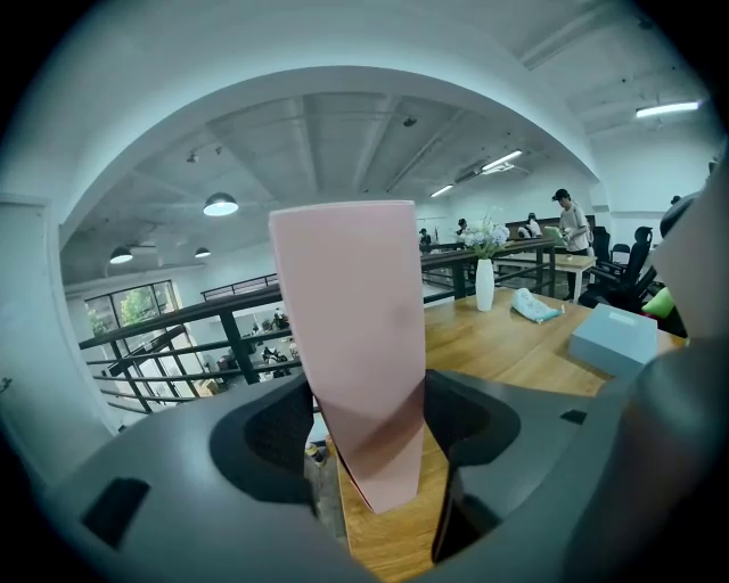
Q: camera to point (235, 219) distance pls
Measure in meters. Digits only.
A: 4.82
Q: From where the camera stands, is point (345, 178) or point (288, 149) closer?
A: point (288, 149)
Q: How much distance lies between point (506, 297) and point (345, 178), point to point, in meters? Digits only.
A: 5.73
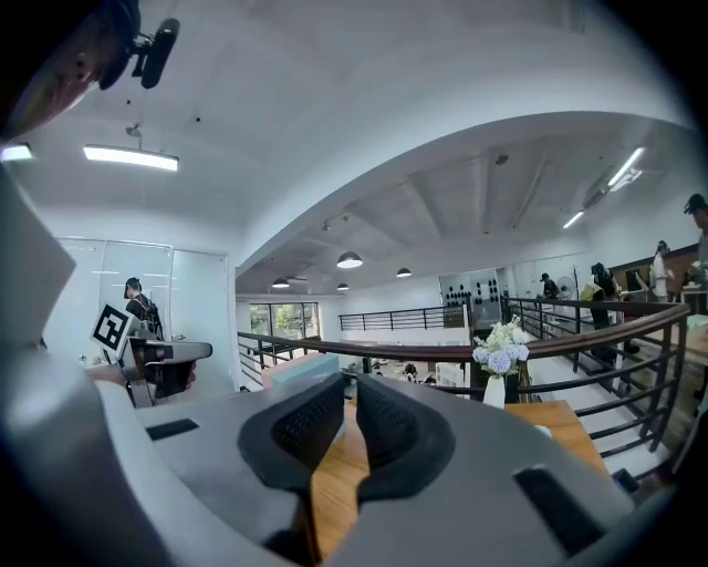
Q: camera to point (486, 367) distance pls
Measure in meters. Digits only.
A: 0.39
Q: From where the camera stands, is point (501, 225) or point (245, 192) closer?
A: point (245, 192)
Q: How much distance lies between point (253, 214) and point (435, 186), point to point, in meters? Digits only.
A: 3.56
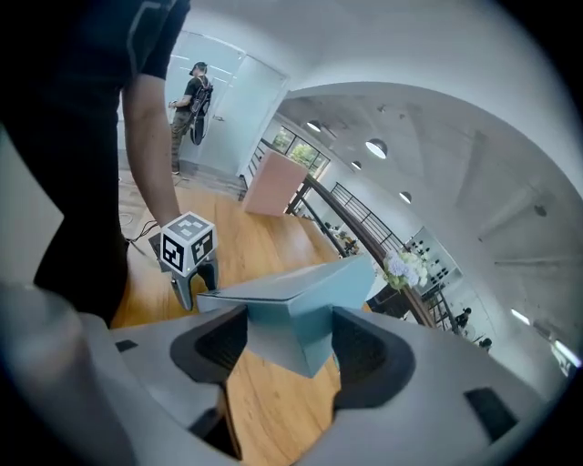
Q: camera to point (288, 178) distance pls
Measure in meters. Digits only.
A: 0.64
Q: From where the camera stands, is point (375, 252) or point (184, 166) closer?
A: point (375, 252)
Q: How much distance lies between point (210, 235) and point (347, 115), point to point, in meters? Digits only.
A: 5.80
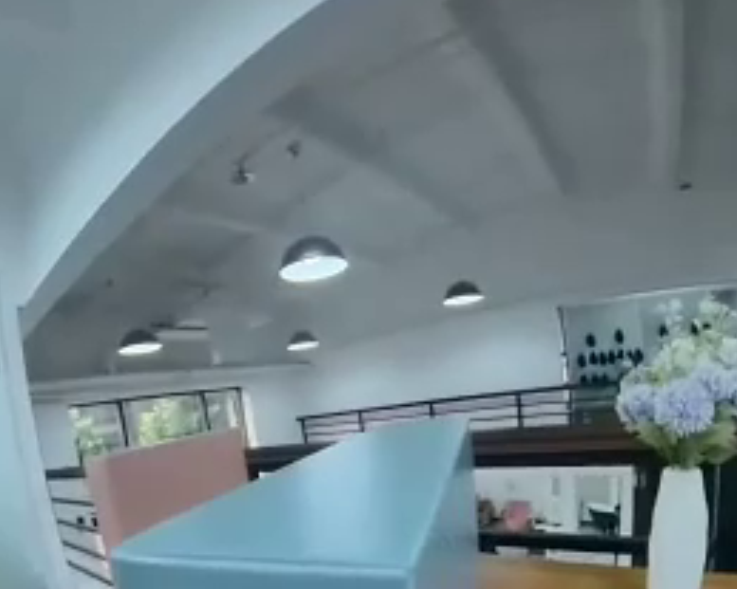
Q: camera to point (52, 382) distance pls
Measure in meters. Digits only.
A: 4.53
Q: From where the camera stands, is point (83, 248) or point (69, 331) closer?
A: point (83, 248)
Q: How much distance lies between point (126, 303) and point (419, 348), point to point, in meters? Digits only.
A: 4.62
